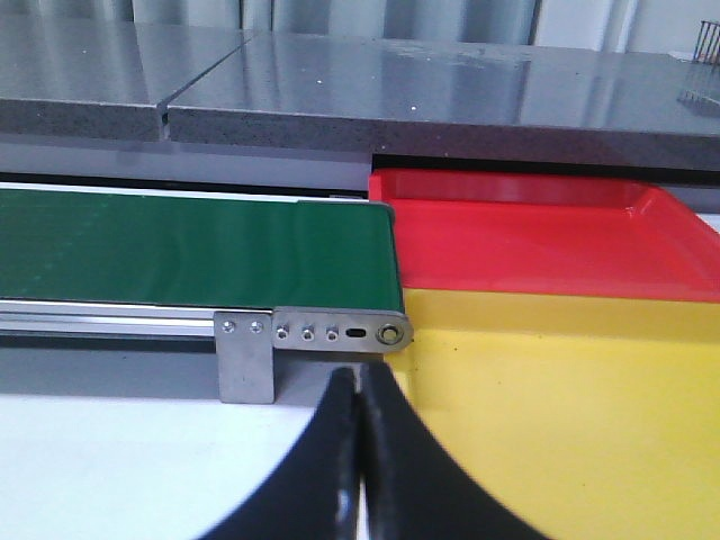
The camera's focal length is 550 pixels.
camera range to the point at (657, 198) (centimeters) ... 60
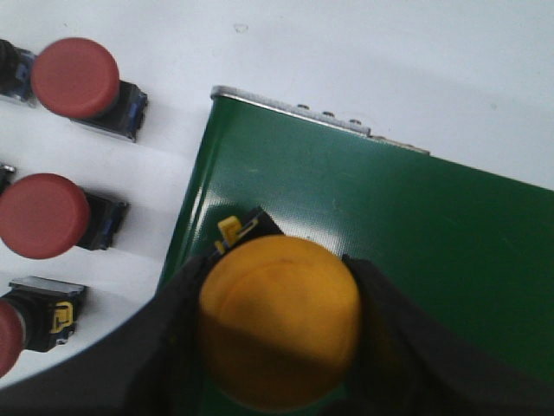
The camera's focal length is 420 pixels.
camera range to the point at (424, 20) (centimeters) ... 30
